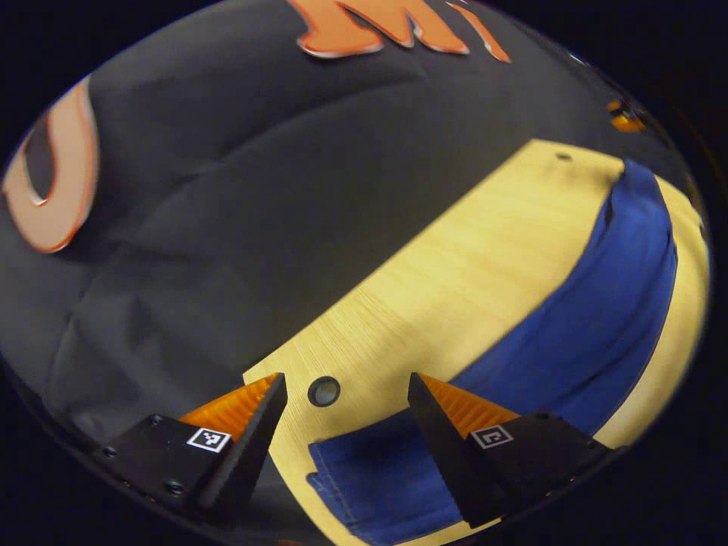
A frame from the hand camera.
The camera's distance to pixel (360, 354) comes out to 23.3 cm.
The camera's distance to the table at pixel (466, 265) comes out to 25.2 cm.
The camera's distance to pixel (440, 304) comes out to 23.3 cm.
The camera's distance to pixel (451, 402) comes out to 10.3 cm.
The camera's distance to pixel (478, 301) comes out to 21.5 cm.
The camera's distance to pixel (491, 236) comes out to 26.5 cm.
